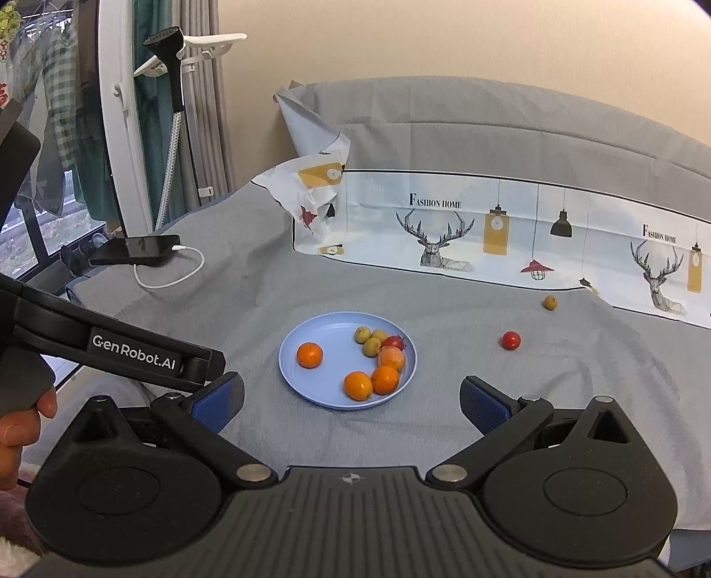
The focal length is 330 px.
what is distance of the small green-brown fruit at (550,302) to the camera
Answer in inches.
22.0

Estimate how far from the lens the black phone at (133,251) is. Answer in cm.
42.9

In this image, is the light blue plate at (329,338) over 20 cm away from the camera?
Yes

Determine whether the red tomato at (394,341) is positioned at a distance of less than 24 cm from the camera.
No

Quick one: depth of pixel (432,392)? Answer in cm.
42.9

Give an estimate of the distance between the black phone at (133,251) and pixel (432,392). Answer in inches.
19.2

